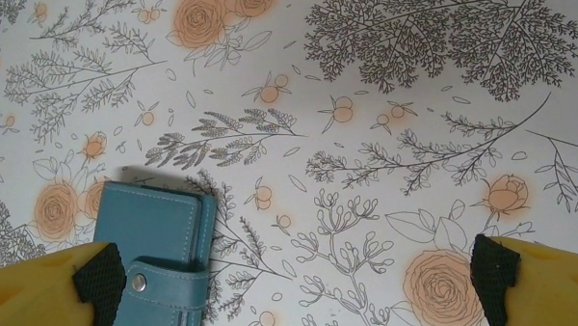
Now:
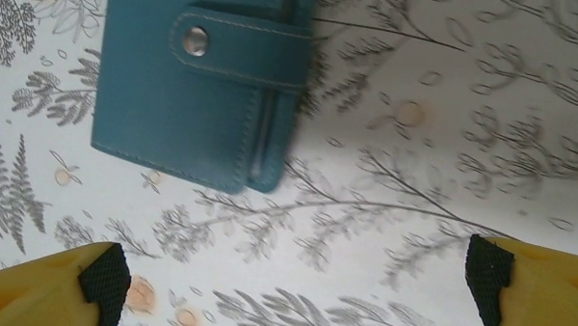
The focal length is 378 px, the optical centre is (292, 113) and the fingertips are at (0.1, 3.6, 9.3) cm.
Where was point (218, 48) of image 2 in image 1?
[151, 287]
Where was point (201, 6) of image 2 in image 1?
[142, 261]
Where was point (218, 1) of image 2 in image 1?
[153, 256]
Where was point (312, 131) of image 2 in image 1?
out of view
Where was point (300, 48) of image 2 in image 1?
[199, 284]
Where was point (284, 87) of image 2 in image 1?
[191, 309]
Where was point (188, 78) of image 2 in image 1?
[135, 304]
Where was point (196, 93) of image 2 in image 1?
[139, 313]
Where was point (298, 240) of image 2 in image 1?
out of view
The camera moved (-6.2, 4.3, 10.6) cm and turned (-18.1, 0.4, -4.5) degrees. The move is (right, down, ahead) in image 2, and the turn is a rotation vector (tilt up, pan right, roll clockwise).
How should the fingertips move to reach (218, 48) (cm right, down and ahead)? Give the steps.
Match in image 1: (151, 287)
Lens distortion: small
With the camera's turn undone = (151, 287) rotated by (18.1, -0.4, 4.5) degrees = (152, 147)
Shift in y = 147 - 48 = 99 px
Pixels from centre = 147 - 113 = 34 px
Depth = (focal length * move down - pixels from centre * move ahead) / shift = (378 * 4.3 - 34 * 10.6) / 99 = (1625.4 - 360.4) / 99 = 1265 / 99 = 12.8 cm
Right of the camera = (x - centre x) * depth / focal length = (218 - 292) * 12.8 / 378 = -2.5 cm
Down from the camera = (y - centre y) * depth / focal length = (48 - 113) * 12.8 / 378 = -2.2 cm
Offset = (right, down, depth) - fingertips = (-2.5, -2.2, 12.8) - (0.1, 3.6, 9.3) = (-2.6, -5.8, 3.5) cm
Would the fingertips close on that exact spot? no
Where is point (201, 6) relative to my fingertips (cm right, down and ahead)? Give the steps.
Match in image 1: (142, 261)
Lens distortion: small
With the camera's turn undone = (142, 261) rotated by (18.1, -0.4, 4.5) degrees = (143, 124)
Shift in y = 124 - 6 = 118 px
Pixels from centre = 124 - 113 = 11 px
Depth = (focal length * move down - pixels from centre * move ahead) / shift = (378 * 4.3 - 11 * 10.6) / 118 = (1625.4 - 116.6) / 118 = 1508.8 / 118 = 12.8 cm
Right of the camera = (x - centre x) * depth / focal length = (201 - 292) * 12.8 / 378 = -3.1 cm
Down from the camera = (y - centre y) * depth / focal length = (6 - 113) * 12.8 / 378 = -3.6 cm
Offset = (right, down, depth) - fingertips = (-3.1, -3.6, 12.8) - (0.1, 3.6, 9.3) = (-3.2, -7.2, 3.5) cm
Would the fingertips close on that exact spot? no
